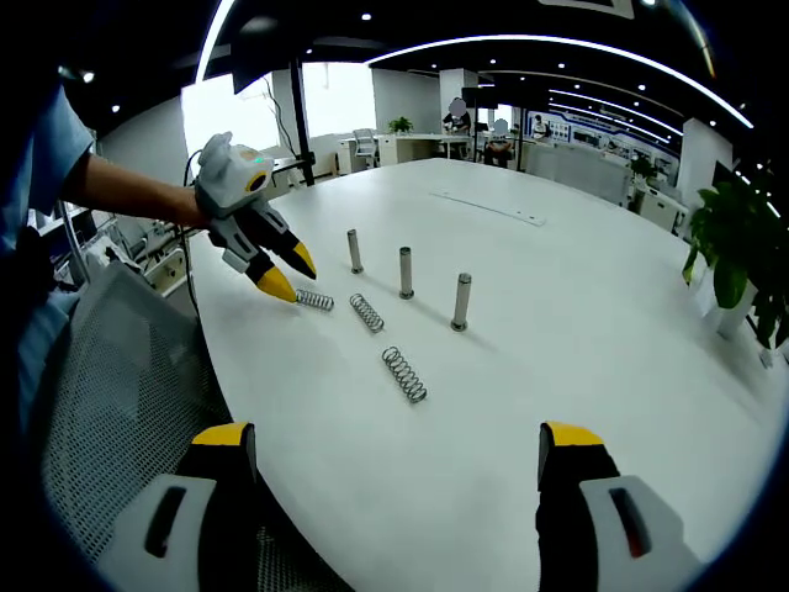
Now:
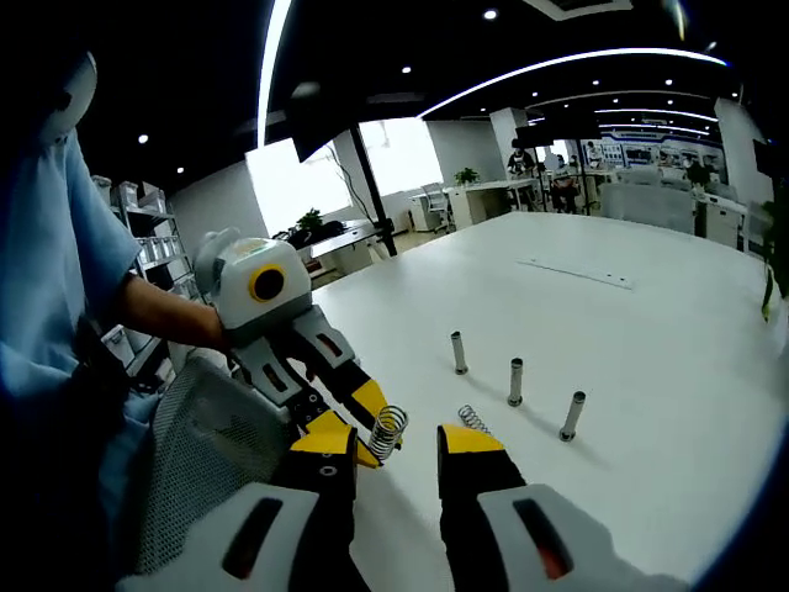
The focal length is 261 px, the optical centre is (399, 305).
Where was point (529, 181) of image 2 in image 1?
[464, 139]
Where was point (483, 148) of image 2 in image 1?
[425, 103]
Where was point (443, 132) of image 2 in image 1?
[386, 81]
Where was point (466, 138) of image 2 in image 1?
[409, 91]
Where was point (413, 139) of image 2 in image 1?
[354, 84]
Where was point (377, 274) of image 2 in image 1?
[292, 199]
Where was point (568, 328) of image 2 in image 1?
[469, 245]
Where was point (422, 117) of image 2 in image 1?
[368, 64]
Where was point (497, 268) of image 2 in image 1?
[409, 196]
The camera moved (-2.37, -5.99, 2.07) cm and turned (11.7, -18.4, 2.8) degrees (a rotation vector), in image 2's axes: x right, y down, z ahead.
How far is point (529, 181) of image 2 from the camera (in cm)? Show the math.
In image 1: (464, 139)
Lens distortion: too large to triangulate
Depth ~ 317.9 cm
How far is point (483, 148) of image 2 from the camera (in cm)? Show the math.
In image 1: (425, 103)
Lens distortion: too large to triangulate
Depth ~ 510.2 cm
